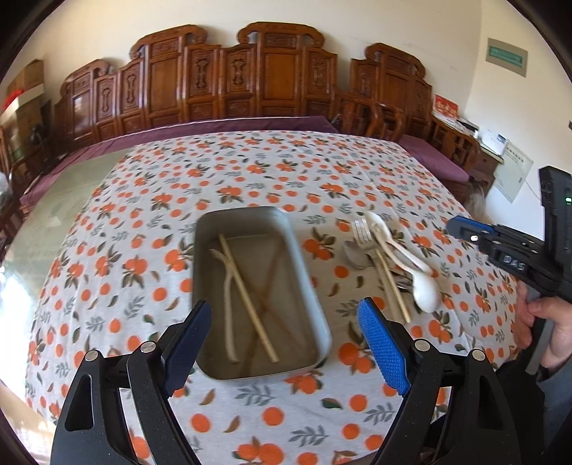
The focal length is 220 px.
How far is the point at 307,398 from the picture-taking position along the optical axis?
0.184 m

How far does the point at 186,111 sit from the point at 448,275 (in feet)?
4.718

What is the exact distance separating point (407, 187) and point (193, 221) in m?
0.503

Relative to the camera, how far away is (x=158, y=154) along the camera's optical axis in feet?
1.716

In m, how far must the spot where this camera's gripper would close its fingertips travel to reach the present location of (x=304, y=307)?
0.132

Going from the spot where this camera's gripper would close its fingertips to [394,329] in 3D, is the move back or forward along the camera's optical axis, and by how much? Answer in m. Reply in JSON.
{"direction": "back", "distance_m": 0.046}

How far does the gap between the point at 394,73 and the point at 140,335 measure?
1791 millimetres

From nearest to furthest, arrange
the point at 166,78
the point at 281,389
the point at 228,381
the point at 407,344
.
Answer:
the point at 407,344, the point at 228,381, the point at 281,389, the point at 166,78

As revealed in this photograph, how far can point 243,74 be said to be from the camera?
0.993m

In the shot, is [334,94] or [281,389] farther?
[334,94]

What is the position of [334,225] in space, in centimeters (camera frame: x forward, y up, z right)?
(36.3, 3.0, 8.2)

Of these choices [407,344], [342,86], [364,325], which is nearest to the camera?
[407,344]

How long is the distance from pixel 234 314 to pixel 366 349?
161 millimetres

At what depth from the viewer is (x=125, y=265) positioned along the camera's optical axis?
270mm

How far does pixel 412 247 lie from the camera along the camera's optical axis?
0.344m

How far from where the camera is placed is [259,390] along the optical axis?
0.187 meters

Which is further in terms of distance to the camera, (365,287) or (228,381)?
(365,287)

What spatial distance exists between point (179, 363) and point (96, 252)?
0.353 meters

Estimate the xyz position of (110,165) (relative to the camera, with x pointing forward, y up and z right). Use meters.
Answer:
(0.491, 0.245, -0.547)

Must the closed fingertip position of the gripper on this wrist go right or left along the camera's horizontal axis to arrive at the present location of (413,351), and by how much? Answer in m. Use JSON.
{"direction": "right", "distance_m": 0.051}

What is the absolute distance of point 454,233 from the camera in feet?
0.627

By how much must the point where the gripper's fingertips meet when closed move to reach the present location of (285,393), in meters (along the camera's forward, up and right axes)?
(0.056, -0.118, 0.000)

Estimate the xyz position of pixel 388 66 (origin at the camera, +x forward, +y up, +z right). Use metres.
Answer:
(1.009, 1.201, 0.695)

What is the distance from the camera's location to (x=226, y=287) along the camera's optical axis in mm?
262

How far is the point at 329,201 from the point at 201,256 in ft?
0.838

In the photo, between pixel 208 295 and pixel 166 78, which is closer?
pixel 208 295

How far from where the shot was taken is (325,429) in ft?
0.526
